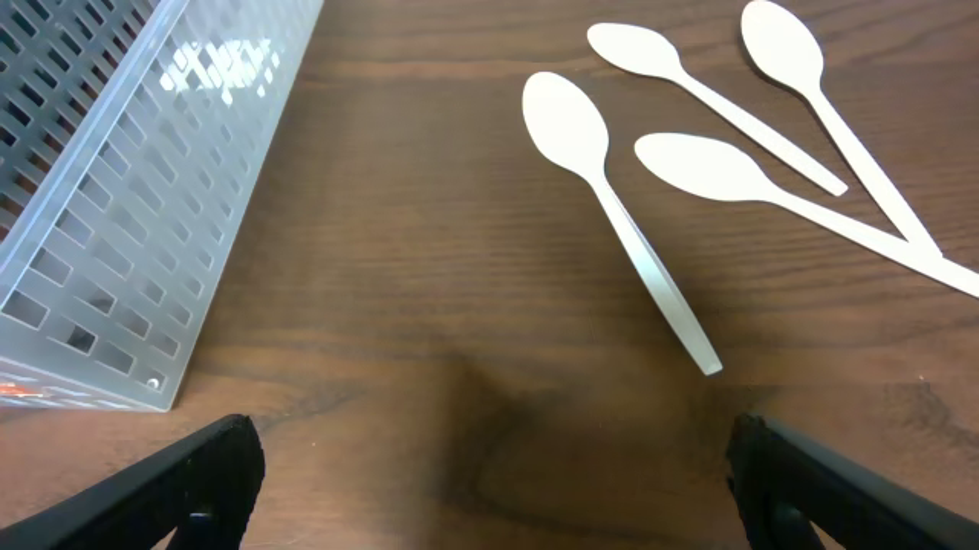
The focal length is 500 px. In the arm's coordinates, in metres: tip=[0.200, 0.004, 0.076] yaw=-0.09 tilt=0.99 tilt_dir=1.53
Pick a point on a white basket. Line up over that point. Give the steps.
White basket: pixel (147, 81)
Spot straight below the gripper: (502, 510)
Error right in the picture: about -0.124 m
Error up in the picture: about 0.130 m
Picture right, in the arm's axes = (cos(yaw), sin(yaw)) = (cos(-0.09), sin(-0.09)) = (0.996, -0.090)
Picture up, in the arm's axes = (-sin(yaw), cos(yaw)) = (0.090, 0.996)
Move = error right * picture right + error up * picture up = -0.124 * (0.996, -0.090) + 0.130 * (0.090, 0.996) = (-0.112, 0.141) m
Goal = tip + move = (0.200, 0.004) + (-0.112, 0.141) = (0.088, 0.145) m
Length of the move = sqrt((-0.112)^2 + 0.141^2) = 0.180 m
Lined up to begin with (within 0.02 m)? 0.180 >= 0.02, so no
